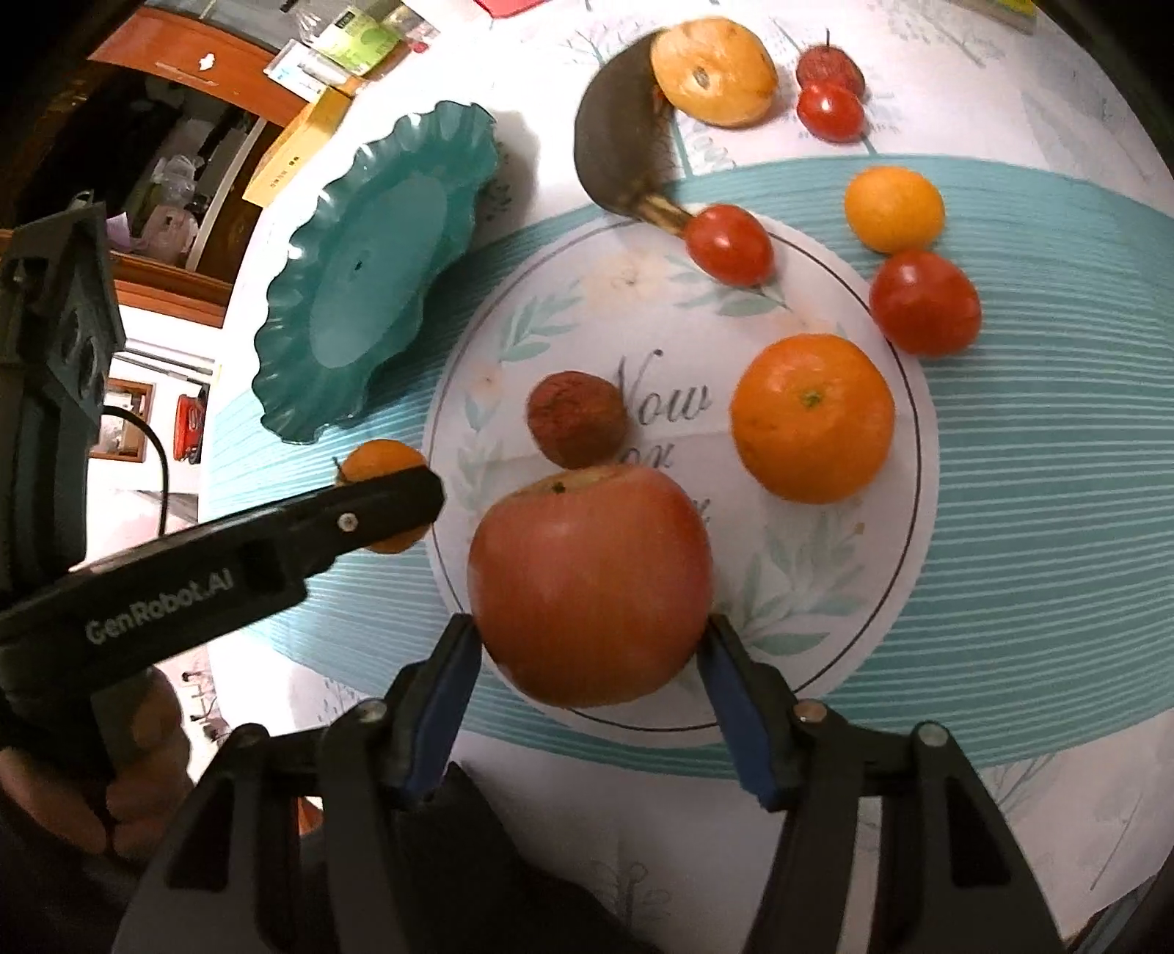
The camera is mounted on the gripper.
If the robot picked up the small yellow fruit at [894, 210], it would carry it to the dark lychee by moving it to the left in the frame.
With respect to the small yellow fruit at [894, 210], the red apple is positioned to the left in the frame.
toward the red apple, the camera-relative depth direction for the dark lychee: closer
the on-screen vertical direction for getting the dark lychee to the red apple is down
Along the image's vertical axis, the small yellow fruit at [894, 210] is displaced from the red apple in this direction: up.
